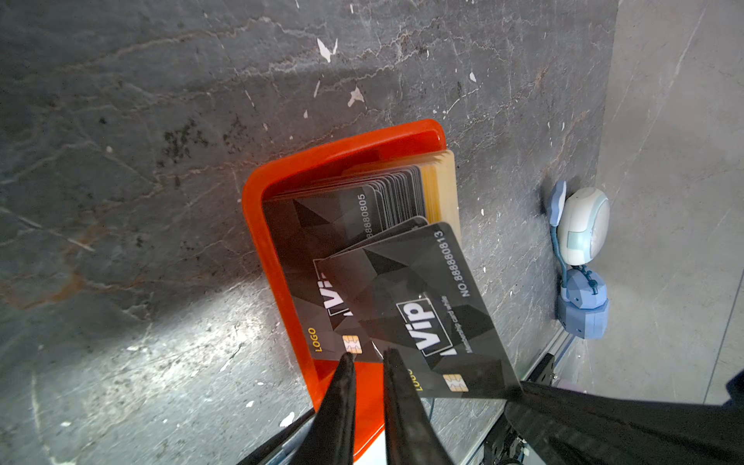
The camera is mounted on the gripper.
(1) How far should the end effector advance along its axis to be level with the black credit card marked Vip at pixel 417,310?
Solution: 0.019 metres
(2) How far should the end effector advance along its axis to be level with the small glossy orange plastic tray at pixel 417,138?
Solution: 0.059 metres
(3) How far do the fingertips need to slide left or right to match up with the black credit card marked Vip at pixel 417,310?
Solution: 0.020 metres right
(4) Work out how far left or right the small glossy orange plastic tray is from the claw.
Solution: 0.022 metres right
(5) The black credit card marked Vip at pixel 417,310: how far above or below the gripper axis, as the wrist camera sees it?
Solution: 0.008 metres up
